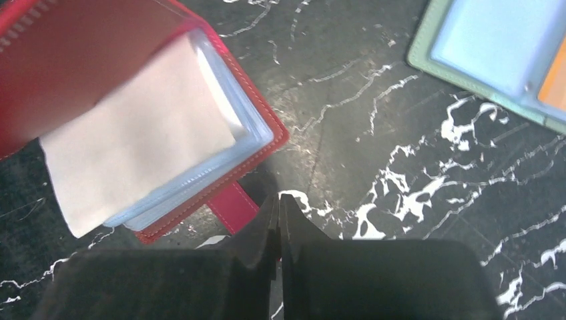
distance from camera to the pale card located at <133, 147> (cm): 13.8
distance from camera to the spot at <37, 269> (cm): 16.4
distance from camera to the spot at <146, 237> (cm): 16.5
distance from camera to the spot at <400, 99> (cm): 17.3
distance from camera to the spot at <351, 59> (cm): 16.6
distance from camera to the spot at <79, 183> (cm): 13.5
